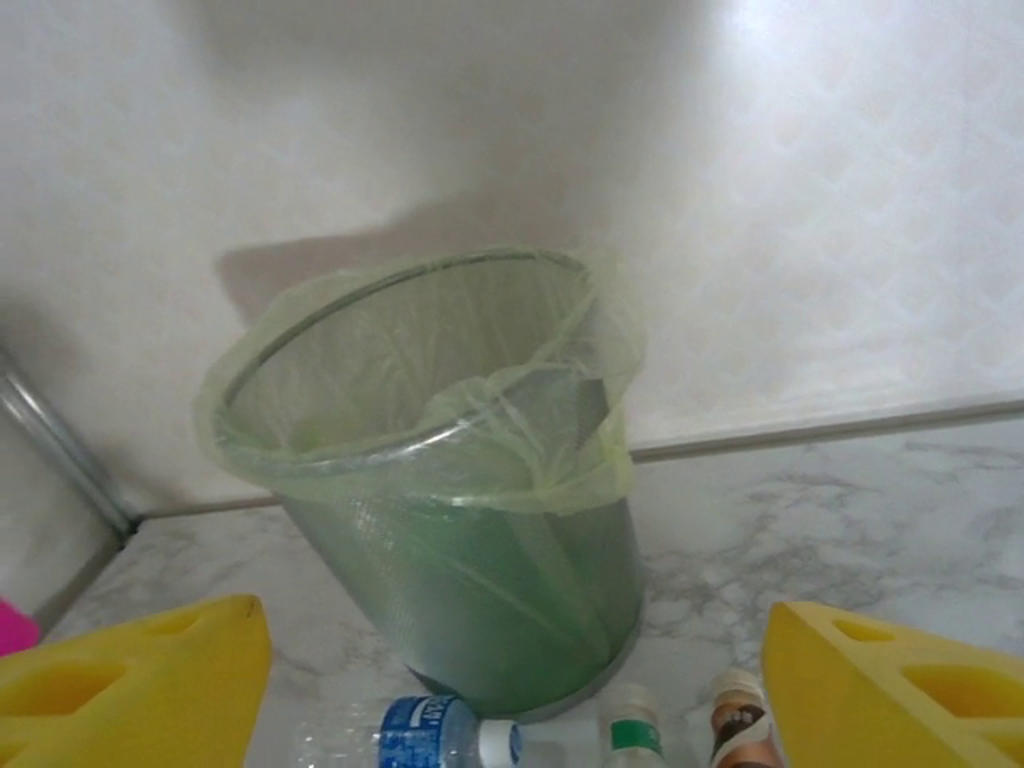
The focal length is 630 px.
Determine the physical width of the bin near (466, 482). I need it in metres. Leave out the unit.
0.238
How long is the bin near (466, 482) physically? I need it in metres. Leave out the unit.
0.373
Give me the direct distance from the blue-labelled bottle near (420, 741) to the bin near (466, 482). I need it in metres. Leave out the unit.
0.214
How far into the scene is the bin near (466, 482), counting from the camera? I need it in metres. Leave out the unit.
0.321
